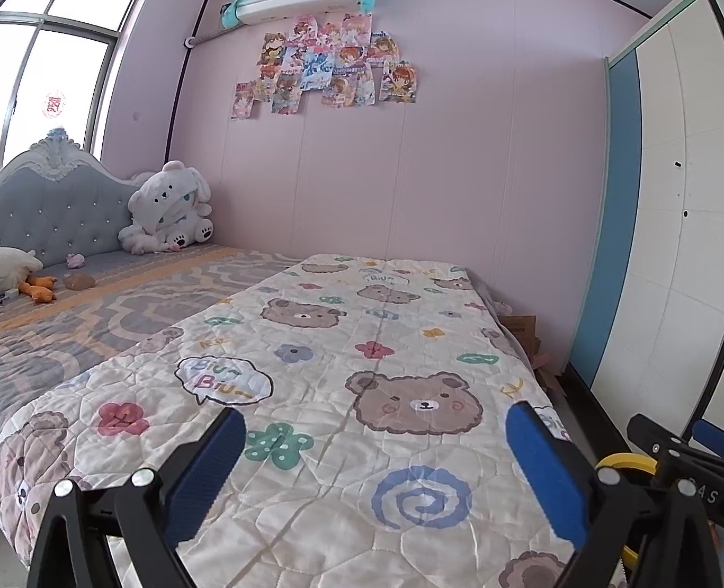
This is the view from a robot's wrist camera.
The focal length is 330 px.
Can you measure point (266, 475) to point (501, 55)?
Options: 7.1 feet | 4.2 feet
7.1 feet
What distance separates point (501, 55) from the camera?
Options: 1.3 feet | 2.5 feet | 4.6 feet | 8.6 feet
4.6 feet
what depth is point (520, 162) at
Options: 41.5 feet | 5.1 feet | 20.6 feet | 10.2 feet
5.1 feet
